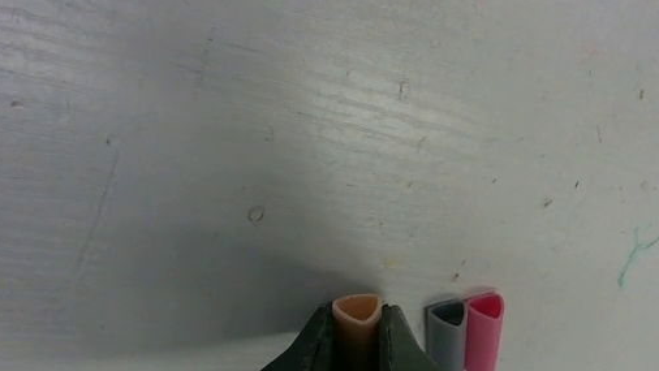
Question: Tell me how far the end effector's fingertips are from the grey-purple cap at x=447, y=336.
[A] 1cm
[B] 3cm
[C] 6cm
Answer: B

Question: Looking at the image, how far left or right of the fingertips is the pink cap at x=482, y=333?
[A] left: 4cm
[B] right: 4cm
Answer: B

